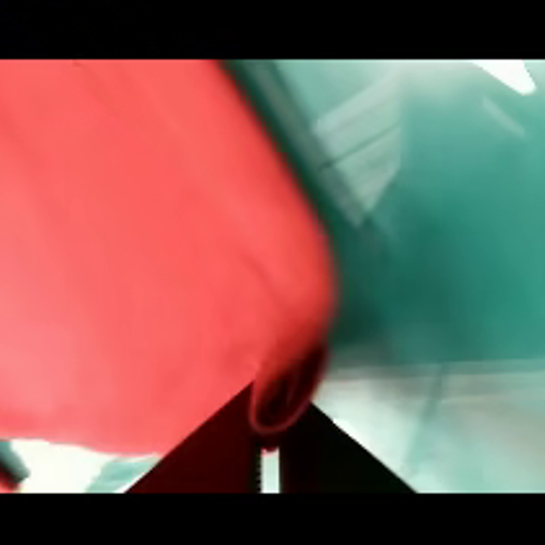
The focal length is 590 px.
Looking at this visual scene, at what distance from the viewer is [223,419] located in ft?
0.439

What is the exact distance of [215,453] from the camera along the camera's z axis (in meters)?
0.116

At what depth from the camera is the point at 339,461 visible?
0.116 m

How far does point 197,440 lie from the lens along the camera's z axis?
123mm
